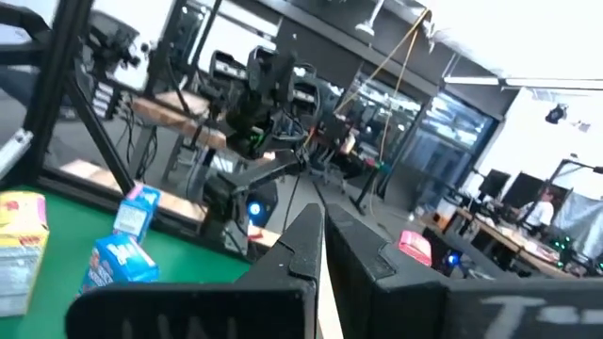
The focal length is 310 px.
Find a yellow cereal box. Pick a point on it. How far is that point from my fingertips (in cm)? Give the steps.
Where the fingertips would meet: pixel (329, 219), depth: about 10.9 cm
Yellow cereal box: pixel (24, 226), depth: about 31.9 cm
Ahead = object depth - fingertip depth = 31.9 - 10.9 = 21.0 cm
Right of the fingertips: about -30.1 cm
Down from the fingertips: about 4.4 cm
Straight-line distance = sqrt(ahead^2 + right^2 + down^2) = sqrt(21.0^2 + (-30.1)^2 + 4.4^2) = 37.0 cm
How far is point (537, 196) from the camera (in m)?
3.427
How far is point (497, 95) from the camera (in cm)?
485.7
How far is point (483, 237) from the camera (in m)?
3.396
